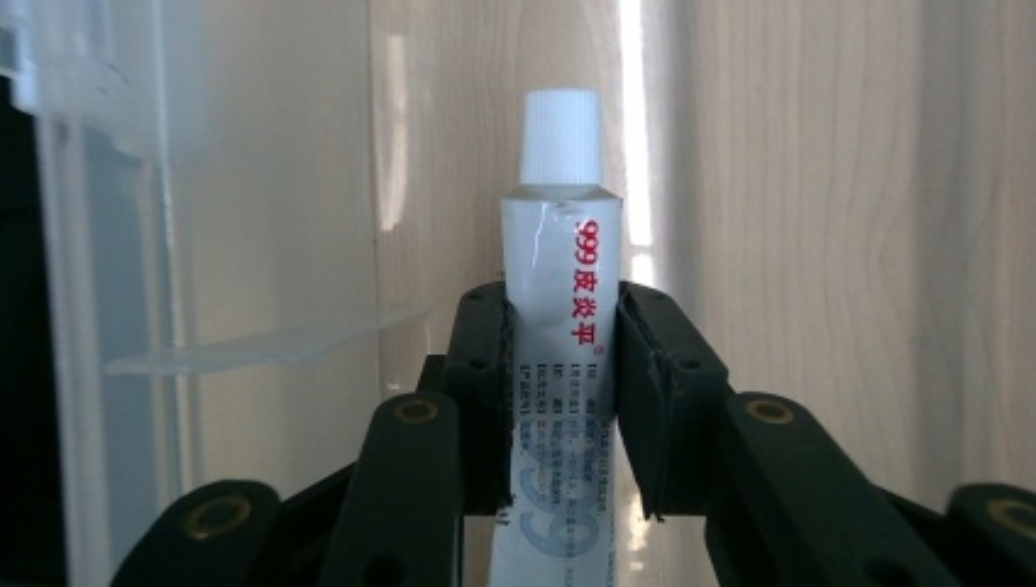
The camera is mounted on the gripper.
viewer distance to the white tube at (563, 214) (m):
0.090
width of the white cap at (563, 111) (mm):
14
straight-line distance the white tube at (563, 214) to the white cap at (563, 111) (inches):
0.8
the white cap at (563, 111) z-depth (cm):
9.4
